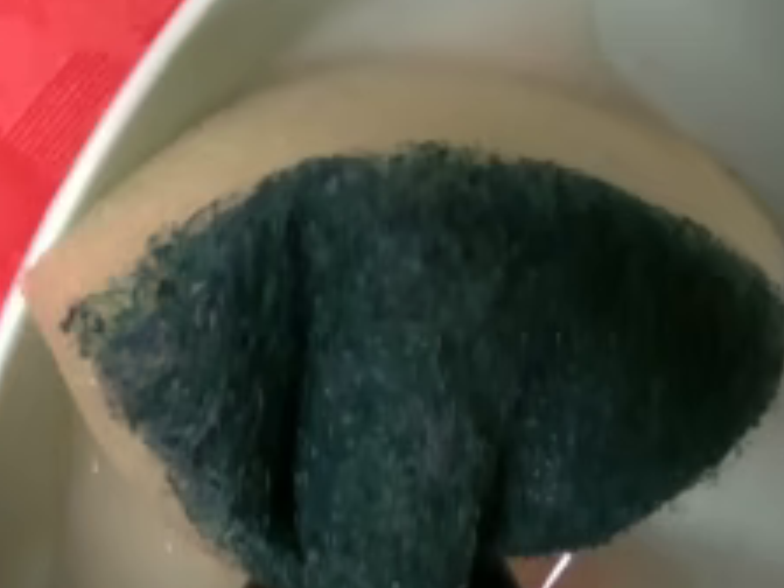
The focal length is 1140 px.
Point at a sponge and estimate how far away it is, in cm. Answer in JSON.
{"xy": [414, 306], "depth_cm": 7.5}
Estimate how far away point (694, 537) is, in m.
0.104
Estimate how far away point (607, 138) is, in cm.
9.6
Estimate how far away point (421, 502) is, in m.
0.076
